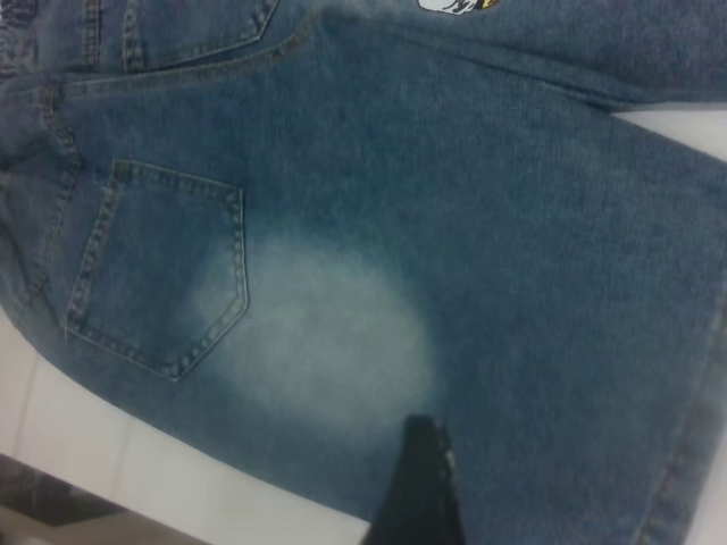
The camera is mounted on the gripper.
Operator: Which object has the greater depth, the point at (275, 500) or the point at (520, 221)?
Robot: The point at (275, 500).
Operator: how far is the point at (618, 44) from the point at (520, 221) in real life
Robot: Roughly 8.8 centimeters.
Operator: Estimate the distance that separates the point at (454, 252) and the point at (362, 468).
Robot: Roughly 11.8 centimeters.
Operator: What distance is the point at (426, 276) from the camera at?
Robot: Roughly 34.6 centimeters.
Operator: The point at (618, 44) is how far from the camera?
Robot: Roughly 31.0 centimeters.
